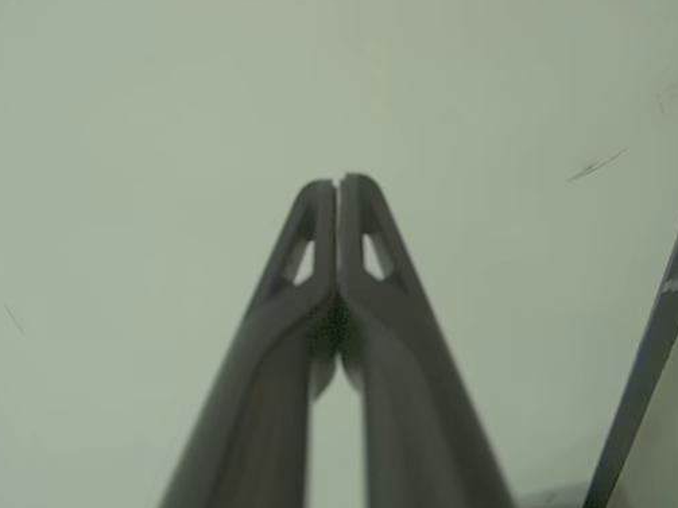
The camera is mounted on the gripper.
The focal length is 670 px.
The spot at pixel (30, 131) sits 50 cm from the camera.
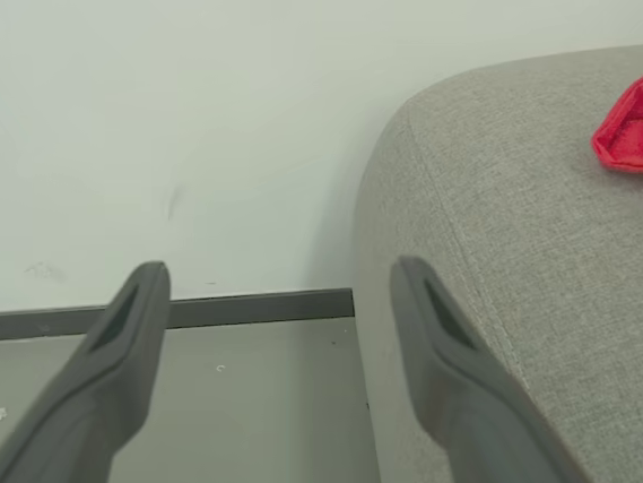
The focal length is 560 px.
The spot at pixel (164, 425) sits 57 cm from the camera.
